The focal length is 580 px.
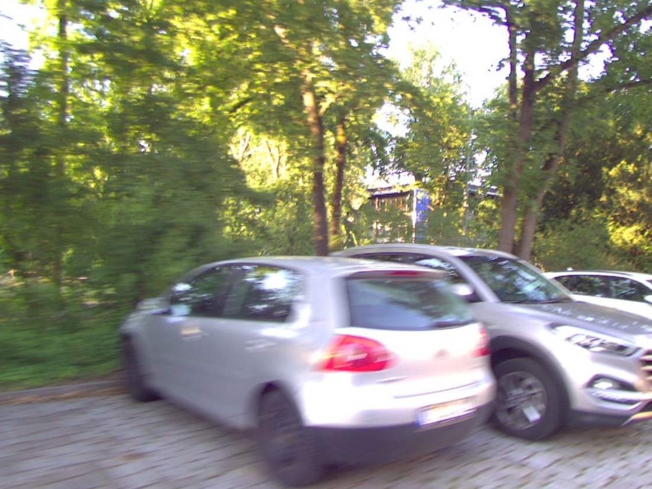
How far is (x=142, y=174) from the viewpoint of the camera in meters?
8.14

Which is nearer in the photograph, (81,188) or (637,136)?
(81,188)

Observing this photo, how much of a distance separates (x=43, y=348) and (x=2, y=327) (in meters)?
0.77

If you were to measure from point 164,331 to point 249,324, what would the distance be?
135cm

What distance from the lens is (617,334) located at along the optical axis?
15.2 ft

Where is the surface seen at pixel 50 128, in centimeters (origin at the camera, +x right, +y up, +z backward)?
(-426, 171, -924)

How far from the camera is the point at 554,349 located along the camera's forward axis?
474 cm

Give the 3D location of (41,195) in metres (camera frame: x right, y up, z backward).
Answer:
(-4.35, 0.70, -9.09)

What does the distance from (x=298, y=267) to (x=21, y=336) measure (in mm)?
3673

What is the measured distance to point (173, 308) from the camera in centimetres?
535

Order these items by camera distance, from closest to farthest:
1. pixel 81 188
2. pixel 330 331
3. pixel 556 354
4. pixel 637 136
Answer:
pixel 330 331
pixel 556 354
pixel 81 188
pixel 637 136

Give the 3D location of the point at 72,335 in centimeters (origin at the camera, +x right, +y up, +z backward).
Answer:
(-294, -103, -678)

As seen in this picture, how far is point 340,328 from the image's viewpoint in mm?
3588

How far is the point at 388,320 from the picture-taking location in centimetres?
362

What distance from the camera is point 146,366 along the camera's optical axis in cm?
600

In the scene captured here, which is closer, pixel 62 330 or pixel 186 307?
pixel 186 307

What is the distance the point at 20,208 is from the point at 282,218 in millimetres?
21695

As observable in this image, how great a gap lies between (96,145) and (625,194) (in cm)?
1636

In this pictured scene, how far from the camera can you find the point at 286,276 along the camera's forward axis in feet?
13.5

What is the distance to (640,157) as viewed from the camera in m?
20.8

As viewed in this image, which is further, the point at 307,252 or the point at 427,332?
the point at 307,252

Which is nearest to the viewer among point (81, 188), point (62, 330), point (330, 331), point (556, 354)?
point (330, 331)

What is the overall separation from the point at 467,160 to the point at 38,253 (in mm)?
24970
